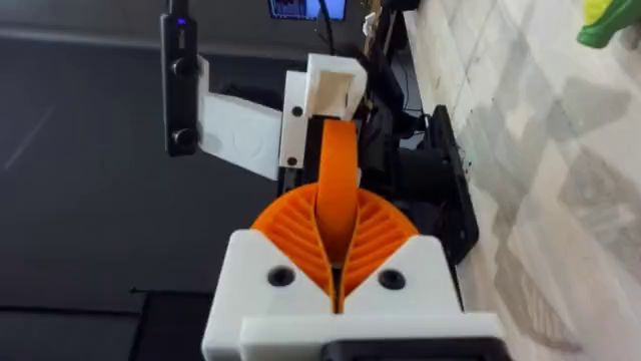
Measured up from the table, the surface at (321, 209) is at 163 mm.
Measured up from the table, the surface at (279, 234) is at 178 mm.
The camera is 168 mm above the table.
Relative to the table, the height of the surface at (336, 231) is 156 mm.
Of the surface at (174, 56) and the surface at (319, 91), the surface at (174, 56) is higher.
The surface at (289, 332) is 171 mm above the table.
